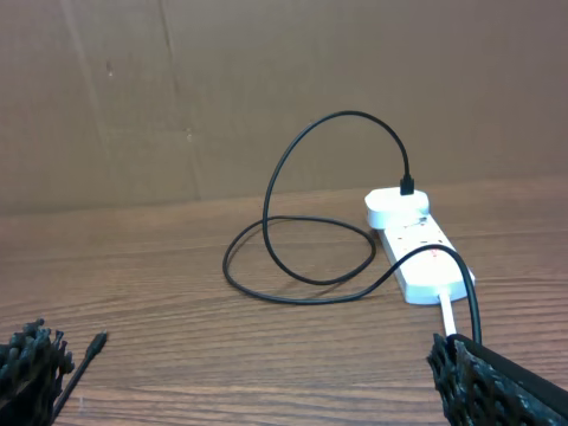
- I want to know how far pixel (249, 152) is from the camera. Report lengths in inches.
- The camera is 24.1 inches from pixel (249, 152).
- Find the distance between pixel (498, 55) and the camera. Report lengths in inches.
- Somewhere near 21.4 inches.
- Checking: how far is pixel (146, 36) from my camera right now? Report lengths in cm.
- Depth: 53.9 centimetres.
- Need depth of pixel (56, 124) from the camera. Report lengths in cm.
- Looks like 60.2 centimetres.
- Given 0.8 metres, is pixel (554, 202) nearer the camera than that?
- yes
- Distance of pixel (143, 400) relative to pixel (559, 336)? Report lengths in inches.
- My estimate is 13.3 inches.
